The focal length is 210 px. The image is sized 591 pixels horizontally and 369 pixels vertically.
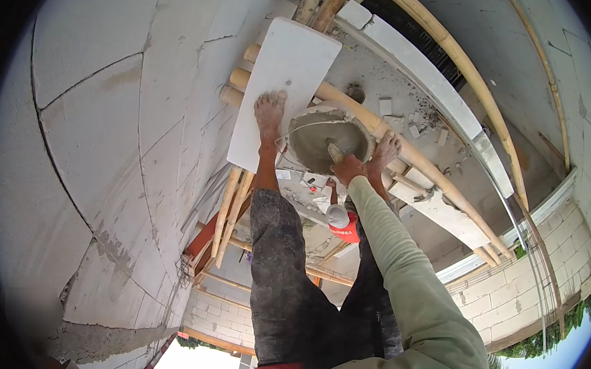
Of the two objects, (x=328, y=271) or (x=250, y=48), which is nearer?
(x=250, y=48)

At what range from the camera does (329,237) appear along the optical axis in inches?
168.27

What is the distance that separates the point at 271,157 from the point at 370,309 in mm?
500

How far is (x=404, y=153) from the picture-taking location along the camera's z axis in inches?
28.09

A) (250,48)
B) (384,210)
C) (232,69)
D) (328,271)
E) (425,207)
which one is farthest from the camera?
(328,271)

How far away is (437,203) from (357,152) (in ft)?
1.85

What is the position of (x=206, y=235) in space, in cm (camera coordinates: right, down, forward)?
(-77.0, 43.2, 164.9)

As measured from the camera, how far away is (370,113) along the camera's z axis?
66.7 centimetres

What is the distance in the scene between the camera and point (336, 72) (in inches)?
87.58

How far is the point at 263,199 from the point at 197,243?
4.413 feet

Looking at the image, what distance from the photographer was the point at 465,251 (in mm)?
1916

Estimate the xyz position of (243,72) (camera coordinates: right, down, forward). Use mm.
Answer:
(-203, -427, 697)

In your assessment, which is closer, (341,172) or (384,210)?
(384,210)

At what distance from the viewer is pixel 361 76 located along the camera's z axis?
7.044 feet

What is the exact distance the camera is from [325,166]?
674 mm

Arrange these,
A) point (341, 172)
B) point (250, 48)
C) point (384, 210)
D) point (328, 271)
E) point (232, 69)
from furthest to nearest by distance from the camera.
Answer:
point (328, 271)
point (232, 69)
point (250, 48)
point (341, 172)
point (384, 210)

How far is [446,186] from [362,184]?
0.63 meters

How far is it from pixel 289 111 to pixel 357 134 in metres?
0.23

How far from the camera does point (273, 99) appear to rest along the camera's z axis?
59.3 centimetres

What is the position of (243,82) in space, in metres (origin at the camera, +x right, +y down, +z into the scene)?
(-0.203, -0.393, 0.723)

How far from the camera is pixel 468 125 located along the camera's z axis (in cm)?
56.8

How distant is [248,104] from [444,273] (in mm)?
2134
